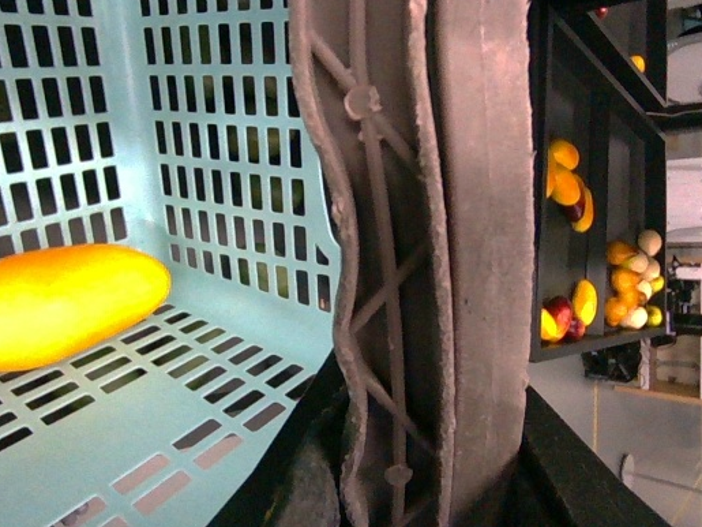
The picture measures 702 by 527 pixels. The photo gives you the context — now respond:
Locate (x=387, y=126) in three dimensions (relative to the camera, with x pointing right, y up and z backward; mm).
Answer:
(5, 18, -72)

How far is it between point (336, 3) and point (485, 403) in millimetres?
56

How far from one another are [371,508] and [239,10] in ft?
0.883

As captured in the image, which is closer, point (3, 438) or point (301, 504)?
point (301, 504)

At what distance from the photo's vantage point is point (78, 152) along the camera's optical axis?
12.66 inches

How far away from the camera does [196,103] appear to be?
316mm

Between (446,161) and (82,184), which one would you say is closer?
(446,161)

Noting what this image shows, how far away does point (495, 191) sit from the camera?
73mm

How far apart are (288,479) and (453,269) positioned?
34 millimetres

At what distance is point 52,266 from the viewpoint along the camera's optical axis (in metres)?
0.288

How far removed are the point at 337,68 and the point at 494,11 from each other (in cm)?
2.2

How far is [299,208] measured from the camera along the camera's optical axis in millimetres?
302

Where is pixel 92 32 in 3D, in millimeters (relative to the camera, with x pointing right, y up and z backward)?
(-149, 133, -310)

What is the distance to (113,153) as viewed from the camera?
1.102ft

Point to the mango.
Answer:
[47,307]

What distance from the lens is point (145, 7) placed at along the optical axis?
306 mm

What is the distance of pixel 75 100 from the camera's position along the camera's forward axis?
0.314 metres

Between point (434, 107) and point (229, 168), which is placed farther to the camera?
point (229, 168)
